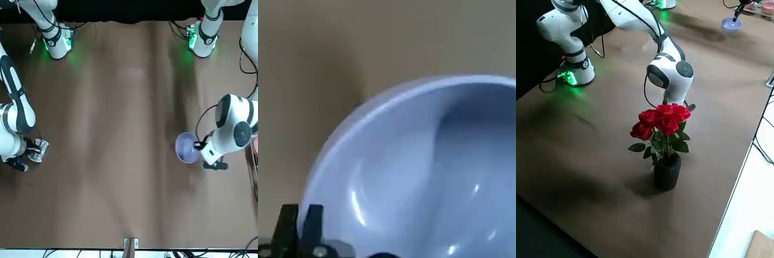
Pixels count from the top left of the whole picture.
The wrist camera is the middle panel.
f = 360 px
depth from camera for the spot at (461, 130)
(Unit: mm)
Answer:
Around 181 mm.
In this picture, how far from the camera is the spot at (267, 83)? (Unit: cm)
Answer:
Around 22.9 cm.
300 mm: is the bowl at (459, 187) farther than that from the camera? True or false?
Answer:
False.
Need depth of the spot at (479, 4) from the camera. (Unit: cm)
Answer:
Around 24.9 cm.
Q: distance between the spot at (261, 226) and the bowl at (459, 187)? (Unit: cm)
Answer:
Around 15.2 cm.
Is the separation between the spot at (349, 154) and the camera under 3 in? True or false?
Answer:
False.
